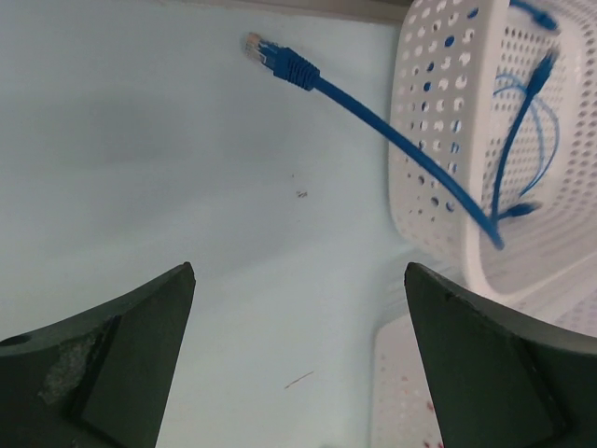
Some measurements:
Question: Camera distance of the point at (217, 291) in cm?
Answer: 21.2 cm.

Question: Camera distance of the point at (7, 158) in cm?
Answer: 14.4 cm.

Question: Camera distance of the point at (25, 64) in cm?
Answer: 14.1 cm.

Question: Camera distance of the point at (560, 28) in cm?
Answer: 34.9 cm.

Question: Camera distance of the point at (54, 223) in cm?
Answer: 15.8 cm.

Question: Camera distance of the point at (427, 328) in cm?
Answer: 12.1 cm.

